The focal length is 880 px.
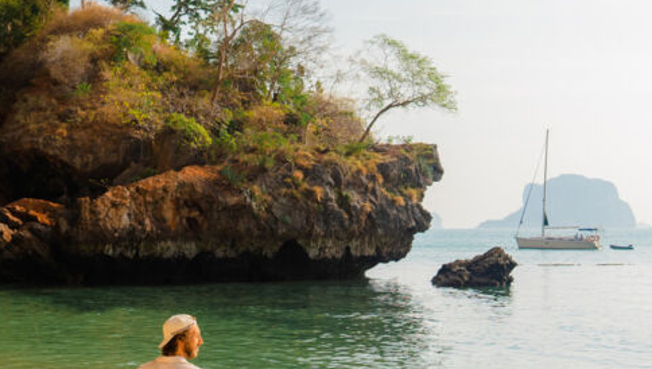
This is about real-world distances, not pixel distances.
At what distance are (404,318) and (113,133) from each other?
1494 cm

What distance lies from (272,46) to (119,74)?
6.84 m

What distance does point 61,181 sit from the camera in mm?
32548

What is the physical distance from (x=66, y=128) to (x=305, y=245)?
32.5 ft

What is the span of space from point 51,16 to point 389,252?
17.2 meters

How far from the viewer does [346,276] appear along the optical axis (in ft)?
120

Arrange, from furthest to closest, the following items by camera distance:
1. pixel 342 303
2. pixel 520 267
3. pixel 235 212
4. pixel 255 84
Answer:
pixel 520 267
pixel 255 84
pixel 235 212
pixel 342 303

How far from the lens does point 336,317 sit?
74.4 feet

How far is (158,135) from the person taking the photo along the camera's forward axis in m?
33.4

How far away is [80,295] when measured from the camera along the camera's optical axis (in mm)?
26236

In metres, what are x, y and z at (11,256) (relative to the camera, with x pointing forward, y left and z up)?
(28.66, 10.51, -2.41)

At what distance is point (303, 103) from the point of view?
36.8 metres

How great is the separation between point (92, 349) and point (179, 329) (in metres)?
12.1

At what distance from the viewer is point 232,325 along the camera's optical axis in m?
19.9

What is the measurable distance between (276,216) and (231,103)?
632cm

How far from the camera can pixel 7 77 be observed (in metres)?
34.6

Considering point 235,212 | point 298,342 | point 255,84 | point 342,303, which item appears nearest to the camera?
point 298,342

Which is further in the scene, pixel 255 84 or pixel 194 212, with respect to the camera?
pixel 255 84

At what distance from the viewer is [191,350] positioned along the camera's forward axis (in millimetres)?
3866

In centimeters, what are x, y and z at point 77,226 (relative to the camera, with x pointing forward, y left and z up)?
(2876, 829, -143)

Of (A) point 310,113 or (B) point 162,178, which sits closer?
(B) point 162,178

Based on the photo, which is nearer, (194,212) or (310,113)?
(194,212)

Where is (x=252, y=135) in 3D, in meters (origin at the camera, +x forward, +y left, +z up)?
(33.38, 2.83, 1.83)
